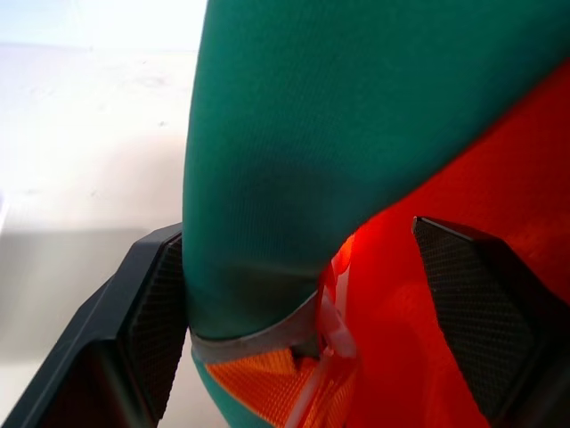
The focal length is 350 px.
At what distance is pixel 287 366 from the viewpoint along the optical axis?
3.48 inches

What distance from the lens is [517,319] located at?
0.200 ft

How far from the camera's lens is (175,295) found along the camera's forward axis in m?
0.074

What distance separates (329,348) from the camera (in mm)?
96

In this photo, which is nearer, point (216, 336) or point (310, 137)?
point (310, 137)

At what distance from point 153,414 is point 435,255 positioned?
0.245 ft

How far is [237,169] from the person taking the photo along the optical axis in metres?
0.058

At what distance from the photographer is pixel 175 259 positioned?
2.93 inches

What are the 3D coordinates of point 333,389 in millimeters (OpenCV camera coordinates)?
(16, 51, 102)

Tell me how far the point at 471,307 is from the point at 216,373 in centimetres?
6.3

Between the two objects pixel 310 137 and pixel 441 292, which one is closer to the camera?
pixel 310 137

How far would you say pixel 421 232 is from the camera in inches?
3.95

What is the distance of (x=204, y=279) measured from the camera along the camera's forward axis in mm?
73

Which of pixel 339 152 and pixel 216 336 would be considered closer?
pixel 339 152

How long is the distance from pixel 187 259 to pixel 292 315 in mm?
28

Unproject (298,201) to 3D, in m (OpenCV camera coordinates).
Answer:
(0.003, -0.002, 0.064)

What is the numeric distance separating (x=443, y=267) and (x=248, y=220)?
0.175 ft

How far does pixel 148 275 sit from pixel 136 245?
11mm

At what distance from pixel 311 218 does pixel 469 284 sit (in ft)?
0.127

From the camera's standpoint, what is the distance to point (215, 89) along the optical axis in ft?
0.182

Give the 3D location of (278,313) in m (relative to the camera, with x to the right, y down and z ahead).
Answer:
(0.000, 0.023, 0.081)
